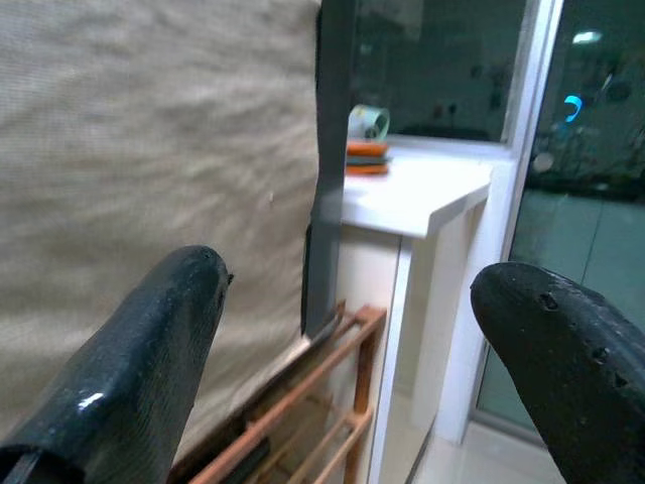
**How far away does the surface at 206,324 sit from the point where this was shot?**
~3.4 inches.

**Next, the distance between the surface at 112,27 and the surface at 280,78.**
~5.6 inches.

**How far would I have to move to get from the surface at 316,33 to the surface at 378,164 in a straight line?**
~23.4 inches.

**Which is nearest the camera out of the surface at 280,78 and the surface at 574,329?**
The surface at 574,329.

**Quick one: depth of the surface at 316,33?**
~14.5 inches.

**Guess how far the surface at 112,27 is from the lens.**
~8.1 inches.

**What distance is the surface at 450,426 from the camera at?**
~43.9 inches.

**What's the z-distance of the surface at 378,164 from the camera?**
~37.2 inches.

